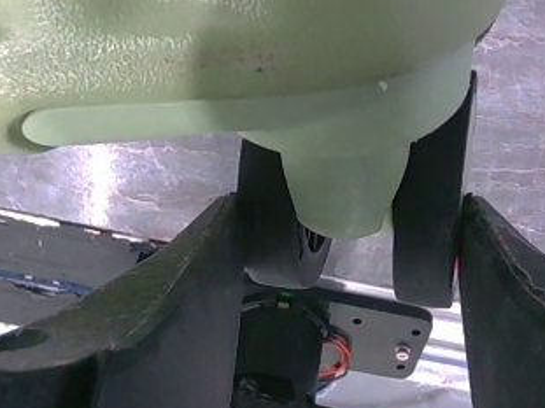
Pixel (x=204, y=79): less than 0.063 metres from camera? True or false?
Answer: False.
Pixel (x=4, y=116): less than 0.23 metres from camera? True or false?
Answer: True.
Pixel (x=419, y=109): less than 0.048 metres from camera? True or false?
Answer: False.
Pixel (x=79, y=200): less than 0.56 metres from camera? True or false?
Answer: True.
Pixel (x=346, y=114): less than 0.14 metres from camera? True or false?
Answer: True.
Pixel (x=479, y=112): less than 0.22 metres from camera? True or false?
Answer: False.
